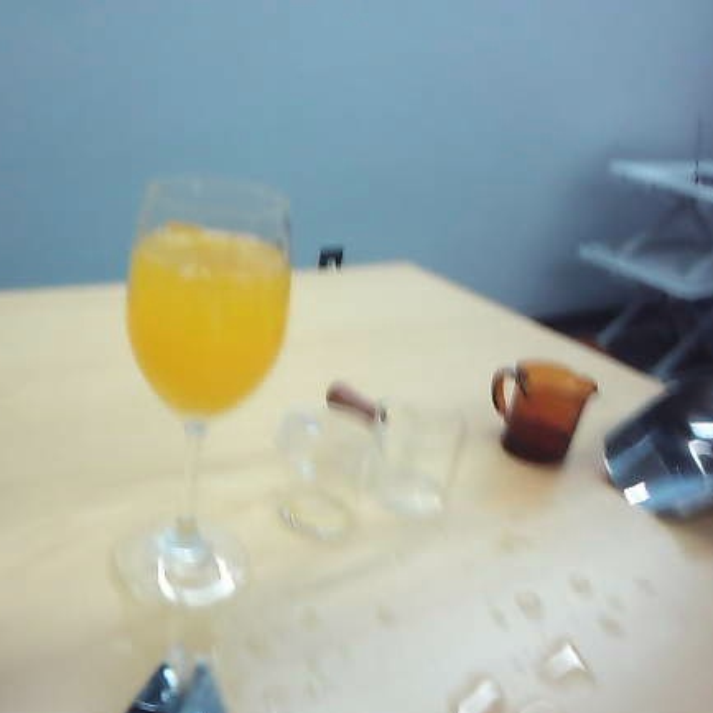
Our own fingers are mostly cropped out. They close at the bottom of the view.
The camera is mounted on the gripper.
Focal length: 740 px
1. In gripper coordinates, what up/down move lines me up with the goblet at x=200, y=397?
Down: 3.4 in.
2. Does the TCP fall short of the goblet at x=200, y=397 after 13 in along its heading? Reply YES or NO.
NO.
